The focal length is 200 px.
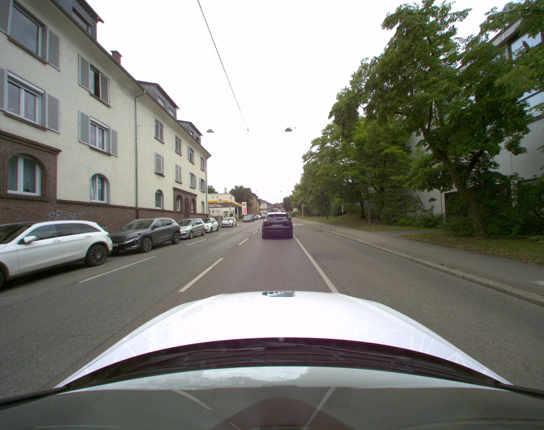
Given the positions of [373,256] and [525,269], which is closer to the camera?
[525,269]

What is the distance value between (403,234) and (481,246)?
5130mm

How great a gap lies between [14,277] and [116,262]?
111 inches

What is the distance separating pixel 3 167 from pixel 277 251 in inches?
435

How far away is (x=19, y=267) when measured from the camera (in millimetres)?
5022

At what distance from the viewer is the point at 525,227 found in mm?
7682

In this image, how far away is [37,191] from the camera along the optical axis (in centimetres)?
920

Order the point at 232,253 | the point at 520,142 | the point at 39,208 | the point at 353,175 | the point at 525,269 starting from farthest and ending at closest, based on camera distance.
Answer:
1. the point at 353,175
2. the point at 520,142
3. the point at 39,208
4. the point at 232,253
5. the point at 525,269

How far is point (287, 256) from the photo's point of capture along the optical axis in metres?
7.45

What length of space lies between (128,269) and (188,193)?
62.2ft

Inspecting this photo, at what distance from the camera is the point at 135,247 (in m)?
9.13

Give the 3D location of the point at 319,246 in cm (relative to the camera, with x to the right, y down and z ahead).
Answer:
(201, 151, 946)

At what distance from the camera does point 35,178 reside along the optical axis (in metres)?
9.31

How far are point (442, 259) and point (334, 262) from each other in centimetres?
302

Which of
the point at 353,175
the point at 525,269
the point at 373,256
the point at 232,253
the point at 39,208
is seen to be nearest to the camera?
the point at 525,269

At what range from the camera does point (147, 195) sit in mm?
16606

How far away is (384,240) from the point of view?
995 cm

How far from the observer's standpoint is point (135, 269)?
6.23 metres

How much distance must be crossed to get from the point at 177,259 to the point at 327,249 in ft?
19.4

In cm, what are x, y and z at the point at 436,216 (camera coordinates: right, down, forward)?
(1173, 19, 1487)

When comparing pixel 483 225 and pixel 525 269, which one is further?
pixel 483 225

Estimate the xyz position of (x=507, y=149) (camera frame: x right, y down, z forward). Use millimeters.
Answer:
(10553, -2901, 9265)

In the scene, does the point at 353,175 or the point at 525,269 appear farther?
the point at 353,175
